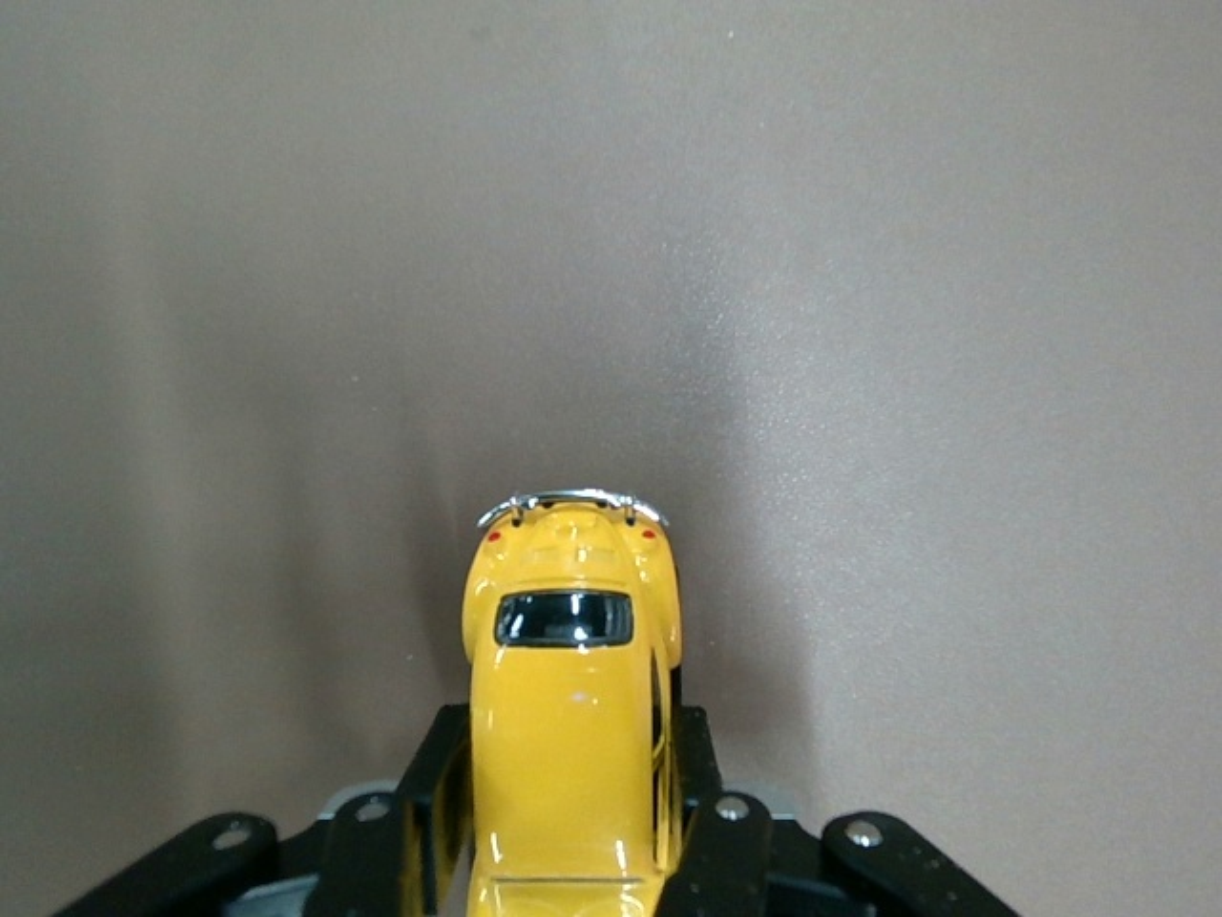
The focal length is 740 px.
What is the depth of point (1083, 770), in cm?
16.6
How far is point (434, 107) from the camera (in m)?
0.168
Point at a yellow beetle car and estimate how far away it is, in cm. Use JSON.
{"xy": [569, 602], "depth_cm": 13.5}
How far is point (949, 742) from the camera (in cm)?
16.7
